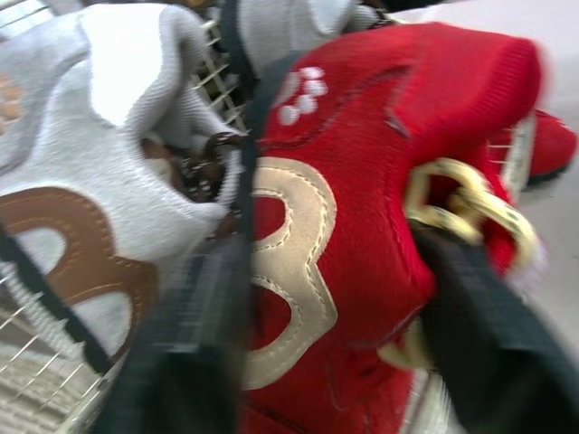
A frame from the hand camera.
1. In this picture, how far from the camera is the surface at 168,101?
100mm or so.
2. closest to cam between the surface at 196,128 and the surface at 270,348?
The surface at 270,348, by the look of it.
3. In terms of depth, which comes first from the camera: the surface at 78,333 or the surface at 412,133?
The surface at 412,133, it seems.
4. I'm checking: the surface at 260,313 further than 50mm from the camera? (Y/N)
Y
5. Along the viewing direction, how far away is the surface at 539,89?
Estimated at 77mm.
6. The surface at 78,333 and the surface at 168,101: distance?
They're about 70mm apart.
